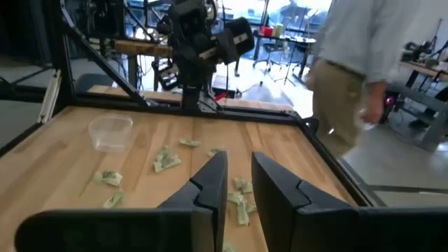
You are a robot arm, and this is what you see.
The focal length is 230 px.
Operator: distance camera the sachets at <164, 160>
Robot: 19.8 in
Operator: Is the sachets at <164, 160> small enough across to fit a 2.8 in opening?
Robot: yes
